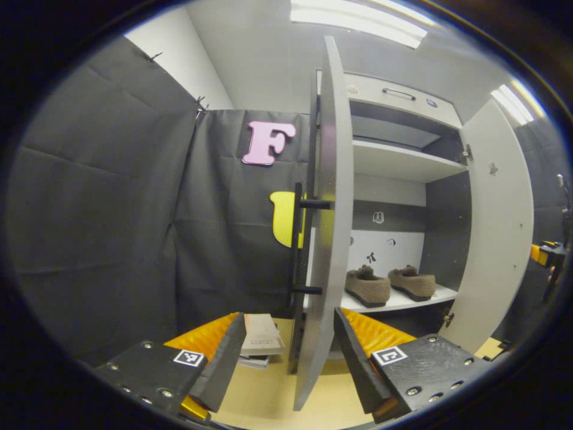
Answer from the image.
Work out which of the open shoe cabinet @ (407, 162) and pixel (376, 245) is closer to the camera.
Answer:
the open shoe cabinet @ (407, 162)
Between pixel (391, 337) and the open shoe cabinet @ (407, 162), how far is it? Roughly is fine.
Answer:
0.63 m
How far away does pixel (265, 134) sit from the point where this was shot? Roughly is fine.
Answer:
1.23 m
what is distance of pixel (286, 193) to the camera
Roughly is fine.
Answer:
1.16 m
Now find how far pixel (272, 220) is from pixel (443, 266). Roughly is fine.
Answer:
0.93 m
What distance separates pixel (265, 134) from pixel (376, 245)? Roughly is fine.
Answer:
1.07 m
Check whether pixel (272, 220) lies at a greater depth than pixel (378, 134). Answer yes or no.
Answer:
yes
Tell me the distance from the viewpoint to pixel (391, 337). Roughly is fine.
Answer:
0.08 m
